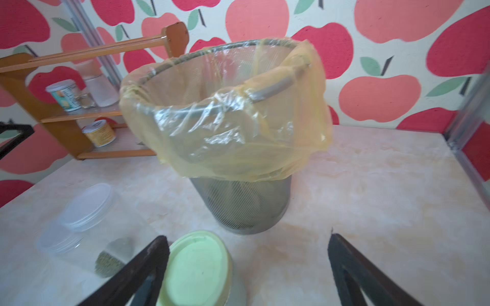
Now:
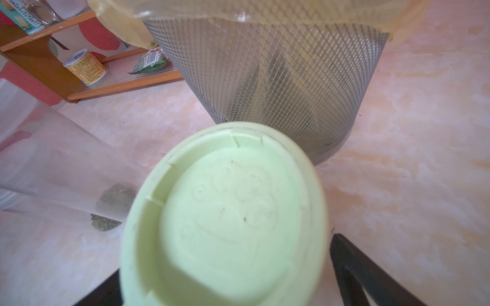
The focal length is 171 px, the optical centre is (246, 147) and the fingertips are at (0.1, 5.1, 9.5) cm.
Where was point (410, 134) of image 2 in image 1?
[317, 214]
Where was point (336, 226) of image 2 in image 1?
[270, 272]
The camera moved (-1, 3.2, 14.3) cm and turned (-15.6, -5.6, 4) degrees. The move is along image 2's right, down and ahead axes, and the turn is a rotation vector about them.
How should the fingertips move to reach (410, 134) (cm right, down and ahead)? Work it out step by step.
Same point in image 1: (317, 214)
Lens distortion: small
Corrected for the turn = (317, 214) rotated by (15.6, 5.6, -4) degrees = (335, 161)
Disparity in x = 335 − 410 = -75 px
Pixels from centre = 335 − 246 = 89 px
Depth = (focal length × move right − pixels from centre × move ahead) ÷ disparity = (171 × (-1) − 89 × 14.3) ÷ (-75) = (-171 − 1272.7) ÷ (-75) = -1443.7 ÷ (-75) = 19.2 cm
Right of the camera ≈ 18.5 cm
Down from the camera ≈ -1.3 cm
From the fingertips = (right, down, depth) − fingertips = (18.5, -1.3, 19.2) − (0.1, 5.1, 9.5) = (18.4, -6.4, 9.7) cm
If I closed now, would that point be between the fingertips? no
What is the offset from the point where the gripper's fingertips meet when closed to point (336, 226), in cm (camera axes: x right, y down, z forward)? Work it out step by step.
Same point in image 1: (270, 272)
Lens distortion: small
Corrected for the turn = (270, 272) rotated by (15.6, 5.6, -4) degrees = (289, 211)
Disparity in x = 289 − 336 = -47 px
Pixels from centre = 289 − 246 = 43 px
Depth = (focal length × move right − pixels from centre × move ahead) ÷ disparity = (171 × (-1) − 43 × 14.3) ÷ (-47) = (-171 − 614.9) ÷ (-47) = -785.9 ÷ (-47) = 16.7 cm
Right of the camera ≈ 8.8 cm
Down from the camera ≈ 7.2 cm
From the fingertips = (right, down, depth) − fingertips = (8.8, 7.2, 16.7) − (0.1, 5.1, 9.5) = (8.7, 2.1, 7.2) cm
If I closed now, would that point be between the fingertips? no
